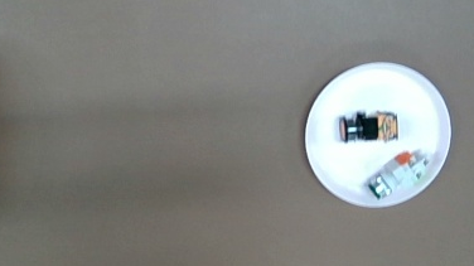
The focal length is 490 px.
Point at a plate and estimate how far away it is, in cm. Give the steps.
Pixel: (344, 160)
Endpoints: (325, 187), (430, 82)
Size in the image = √((430 - 325)² + (187 - 82)²) = 148 px
Real size ≈ 18.8 cm
Depth = focal length · real size / size in the image = 490 · 18.8 / 148 = 62.2 cm
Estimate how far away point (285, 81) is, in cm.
62.5
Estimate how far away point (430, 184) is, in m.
0.645
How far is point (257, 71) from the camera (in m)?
0.623
